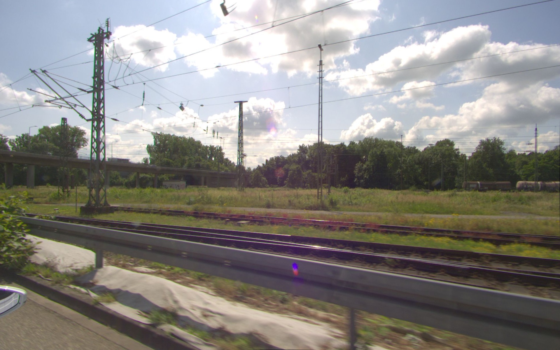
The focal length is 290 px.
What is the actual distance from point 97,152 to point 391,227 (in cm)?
1698

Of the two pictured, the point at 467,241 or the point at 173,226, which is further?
the point at 173,226

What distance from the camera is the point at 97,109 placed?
17693 millimetres

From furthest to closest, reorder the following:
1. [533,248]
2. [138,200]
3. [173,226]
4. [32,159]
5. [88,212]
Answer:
[32,159], [138,200], [88,212], [173,226], [533,248]

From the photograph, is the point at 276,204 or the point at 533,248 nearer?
the point at 533,248

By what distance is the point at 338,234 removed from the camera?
10.6 m

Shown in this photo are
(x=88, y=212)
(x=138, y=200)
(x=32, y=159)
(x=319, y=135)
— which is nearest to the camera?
(x=88, y=212)

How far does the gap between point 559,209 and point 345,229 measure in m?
18.5

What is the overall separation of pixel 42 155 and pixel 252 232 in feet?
263

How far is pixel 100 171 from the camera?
17824 millimetres

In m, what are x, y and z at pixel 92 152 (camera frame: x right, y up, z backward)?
(-11.43, 1.60, -17.47)

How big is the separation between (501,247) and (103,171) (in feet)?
65.1

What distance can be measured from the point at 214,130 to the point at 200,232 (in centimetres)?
2601

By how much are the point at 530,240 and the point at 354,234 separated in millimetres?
5494

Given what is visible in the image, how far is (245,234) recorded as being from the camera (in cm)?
1008

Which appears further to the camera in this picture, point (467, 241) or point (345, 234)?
point (345, 234)

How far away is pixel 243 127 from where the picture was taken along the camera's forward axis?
1724 inches

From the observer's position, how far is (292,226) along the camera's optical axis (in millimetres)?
11551

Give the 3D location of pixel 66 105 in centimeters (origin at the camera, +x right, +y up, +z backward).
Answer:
(-1232, 412, -1649)

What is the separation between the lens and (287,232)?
10.6 m

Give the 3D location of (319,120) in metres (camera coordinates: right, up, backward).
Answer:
(3.17, 4.70, -23.24)

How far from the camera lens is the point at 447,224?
40.2 feet

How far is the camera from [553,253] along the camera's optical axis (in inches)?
315
